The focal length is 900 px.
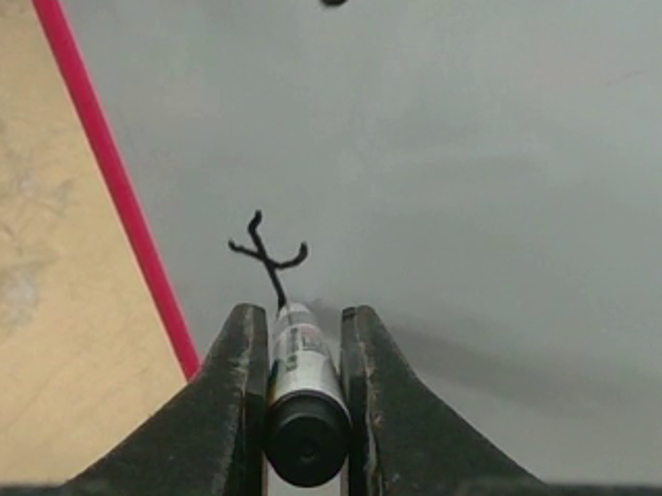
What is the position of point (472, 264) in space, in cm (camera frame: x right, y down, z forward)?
(3.3, 0.4, 21.0)

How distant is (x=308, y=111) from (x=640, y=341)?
9.5 centimetres

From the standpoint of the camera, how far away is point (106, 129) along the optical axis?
0.686 ft

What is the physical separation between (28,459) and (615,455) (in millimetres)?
248

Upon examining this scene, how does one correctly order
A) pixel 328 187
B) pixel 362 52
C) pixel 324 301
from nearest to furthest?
pixel 362 52, pixel 328 187, pixel 324 301

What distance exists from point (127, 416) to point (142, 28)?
0.227m

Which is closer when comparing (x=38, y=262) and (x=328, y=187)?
(x=328, y=187)

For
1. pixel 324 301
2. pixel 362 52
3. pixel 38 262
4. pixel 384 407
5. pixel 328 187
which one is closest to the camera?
pixel 384 407

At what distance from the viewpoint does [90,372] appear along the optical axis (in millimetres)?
393

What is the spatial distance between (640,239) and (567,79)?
0.042 m

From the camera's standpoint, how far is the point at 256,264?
0.746 feet

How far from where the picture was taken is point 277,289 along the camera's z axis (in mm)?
232

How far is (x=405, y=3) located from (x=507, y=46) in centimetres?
2.1

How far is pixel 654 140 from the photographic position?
0.584ft

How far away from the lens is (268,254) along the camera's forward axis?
0.224 m

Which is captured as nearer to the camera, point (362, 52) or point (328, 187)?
point (362, 52)

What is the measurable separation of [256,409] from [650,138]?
0.109m

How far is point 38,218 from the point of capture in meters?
0.440

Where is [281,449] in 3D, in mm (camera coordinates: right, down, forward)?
(-6, 25, 112)

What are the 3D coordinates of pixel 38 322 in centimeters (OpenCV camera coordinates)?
(-13.4, 3.4, 41.1)

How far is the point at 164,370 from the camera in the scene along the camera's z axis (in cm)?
38.3

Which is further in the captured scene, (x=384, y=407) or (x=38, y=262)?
(x=38, y=262)

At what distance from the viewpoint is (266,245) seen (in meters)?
0.222
